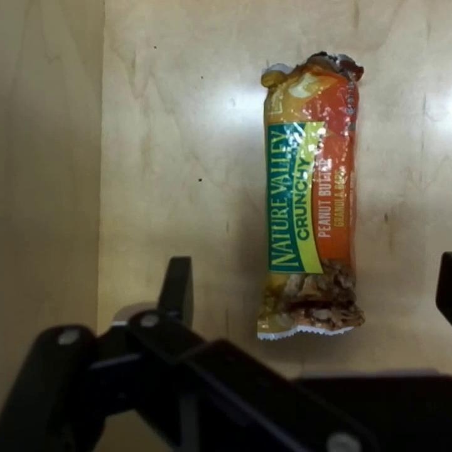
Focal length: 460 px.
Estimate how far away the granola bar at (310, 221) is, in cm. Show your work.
True span ≈ 11.9 cm
Edge pixels: (310, 56), (310, 332)
Apparent span = 332 − 56 = 276 px
Distance from the camera = focal length × true span / apparent span = 460 × 11.9 / 276 = 19.8 cm
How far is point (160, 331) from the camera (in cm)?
10.8
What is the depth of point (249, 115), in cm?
22.7
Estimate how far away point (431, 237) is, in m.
0.217
